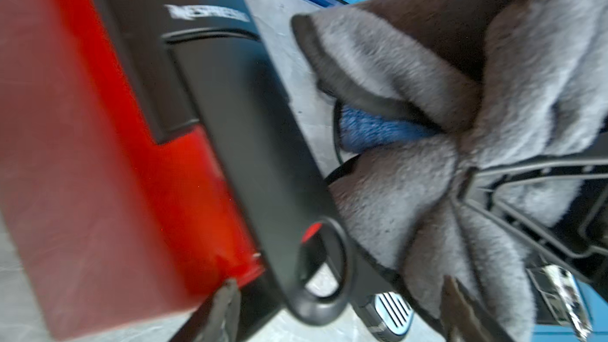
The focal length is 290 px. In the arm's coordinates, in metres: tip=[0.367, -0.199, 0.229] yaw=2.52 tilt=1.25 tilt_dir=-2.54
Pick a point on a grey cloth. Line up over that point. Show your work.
Grey cloth: pixel (438, 52)
Where the gripper would land: (134, 328)
Gap right in the image ≈ 0.012 m
Gap up in the image ≈ 0.083 m
Image right, in the arm's axes = (cos(yaw), sin(yaw)) = (cos(2.52), sin(2.52)) = (-0.813, 0.582)
Image up, in the arm's axes = (-sin(yaw), cos(yaw)) = (-0.582, -0.813)
Move = gap right × image right + gap up × image up = 0.012 × (-0.813, 0.582) + 0.083 × (-0.582, -0.813) = (-0.058, -0.060) m
New position = tip + move = (0.367, -0.199) + (-0.058, -0.060) = (0.309, -0.259) m
Distance to move = √((-0.058)² + (-0.060)²) = 0.083 m
Lined up before the move (within 0.02 m)? 0.083 ≥ 0.02, so no
